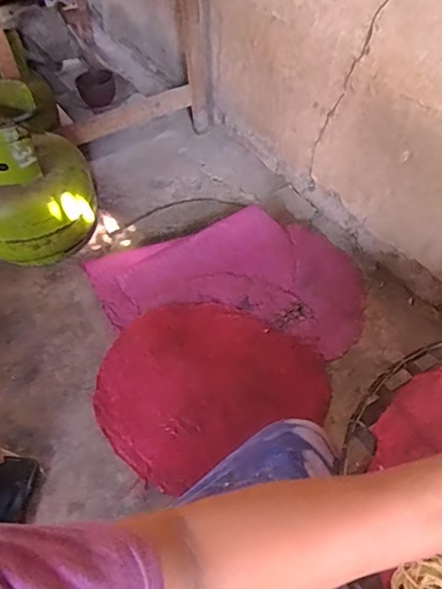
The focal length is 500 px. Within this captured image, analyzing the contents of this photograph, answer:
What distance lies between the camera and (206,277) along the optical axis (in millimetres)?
990

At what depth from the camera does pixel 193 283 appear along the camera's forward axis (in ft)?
3.235

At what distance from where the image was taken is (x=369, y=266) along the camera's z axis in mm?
1008

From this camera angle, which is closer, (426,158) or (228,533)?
(228,533)

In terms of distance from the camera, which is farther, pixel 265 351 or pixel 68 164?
pixel 68 164

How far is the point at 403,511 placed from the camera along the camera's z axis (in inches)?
12.84

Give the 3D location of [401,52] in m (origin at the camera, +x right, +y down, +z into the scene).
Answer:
(0.271, -0.362, 0.782)

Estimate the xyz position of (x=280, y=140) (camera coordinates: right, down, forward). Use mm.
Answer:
(135, -346, 1165)

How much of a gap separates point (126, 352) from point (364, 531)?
610 mm

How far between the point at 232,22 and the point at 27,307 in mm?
760

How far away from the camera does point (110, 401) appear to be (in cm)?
81.6

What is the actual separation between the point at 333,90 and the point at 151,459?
718 mm

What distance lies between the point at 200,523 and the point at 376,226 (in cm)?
76.8

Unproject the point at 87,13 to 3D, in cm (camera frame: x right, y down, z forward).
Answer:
(-45.8, -95.8, 178.4)

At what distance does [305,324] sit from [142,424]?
339mm

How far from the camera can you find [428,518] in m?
0.323

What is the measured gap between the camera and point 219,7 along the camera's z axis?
3.826ft

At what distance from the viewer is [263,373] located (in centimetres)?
82.4

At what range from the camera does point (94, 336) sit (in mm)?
923

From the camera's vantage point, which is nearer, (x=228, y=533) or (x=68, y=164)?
(x=228, y=533)

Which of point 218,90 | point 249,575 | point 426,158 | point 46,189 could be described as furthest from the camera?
point 218,90

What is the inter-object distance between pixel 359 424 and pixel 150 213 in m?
0.851

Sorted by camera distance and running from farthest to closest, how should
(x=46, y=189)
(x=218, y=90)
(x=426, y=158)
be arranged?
(x=218, y=90) > (x=46, y=189) > (x=426, y=158)
